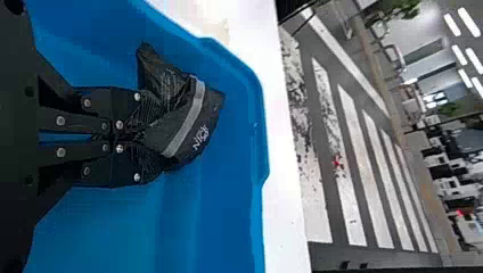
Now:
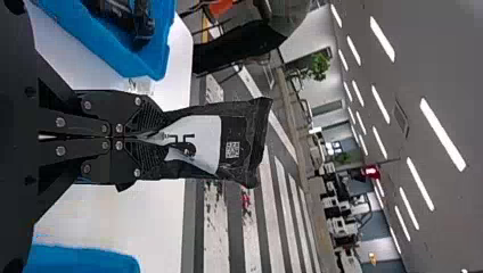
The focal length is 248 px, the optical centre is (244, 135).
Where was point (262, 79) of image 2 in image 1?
[338, 30]
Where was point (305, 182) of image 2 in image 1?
[402, 137]
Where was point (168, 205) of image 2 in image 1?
[272, 79]
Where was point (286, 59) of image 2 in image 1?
[363, 4]
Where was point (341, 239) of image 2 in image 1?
[455, 201]
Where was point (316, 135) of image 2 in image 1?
[412, 86]
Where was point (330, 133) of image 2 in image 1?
[430, 82]
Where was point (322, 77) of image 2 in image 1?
[415, 14]
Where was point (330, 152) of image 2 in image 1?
[431, 105]
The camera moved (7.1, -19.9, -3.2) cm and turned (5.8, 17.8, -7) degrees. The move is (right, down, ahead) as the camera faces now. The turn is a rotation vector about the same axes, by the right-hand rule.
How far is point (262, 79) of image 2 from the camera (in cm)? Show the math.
In image 1: (338, 30)
Lens distortion: small
With the camera's turn undone = (338, 30) rotated by (-5.8, -17.8, 7) degrees = (264, 71)
Disparity in y = 71 - 79 = -8 px, too small to triangulate
Depth by eye ≈ 584.6 cm
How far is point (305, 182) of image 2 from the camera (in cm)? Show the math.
In image 1: (402, 137)
Lens distortion: small
With the camera's turn undone = (402, 137) rotated by (-5.8, -17.8, 7) degrees = (307, 173)
Disparity in y = 173 - 182 = -9 px, too small to triangulate
Depth by eye ≈ 641.4 cm
